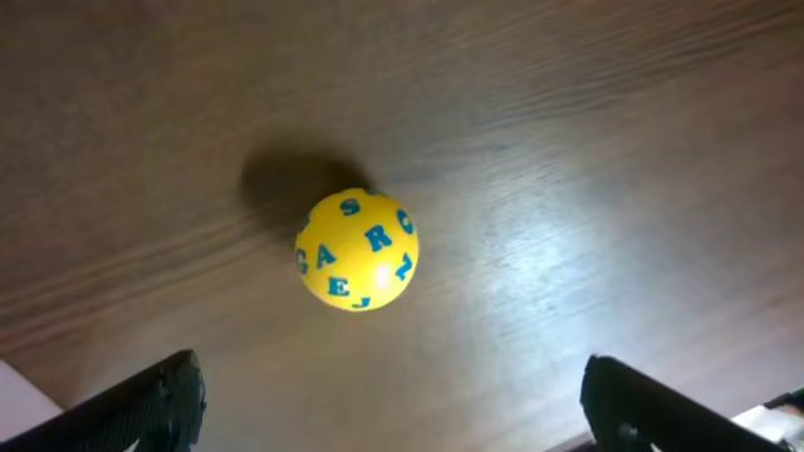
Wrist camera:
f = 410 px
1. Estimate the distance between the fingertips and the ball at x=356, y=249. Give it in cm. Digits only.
10.0
